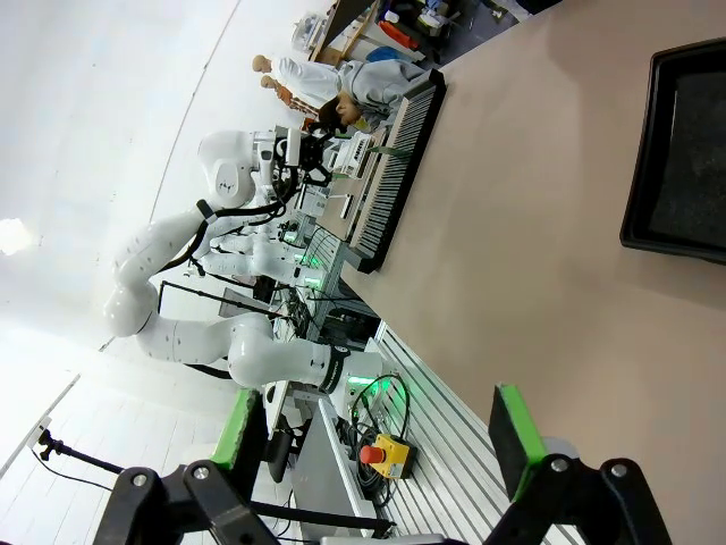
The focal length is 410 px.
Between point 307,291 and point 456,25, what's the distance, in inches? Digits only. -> 130.3
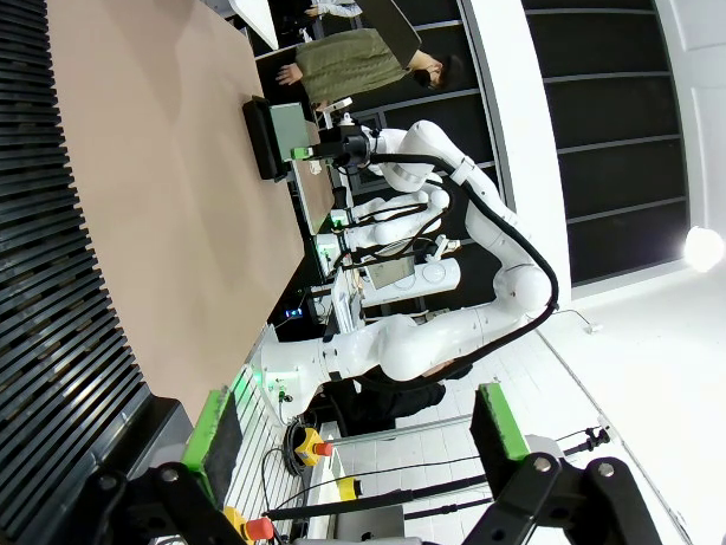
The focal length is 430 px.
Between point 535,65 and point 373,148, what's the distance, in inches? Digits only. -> 165.9
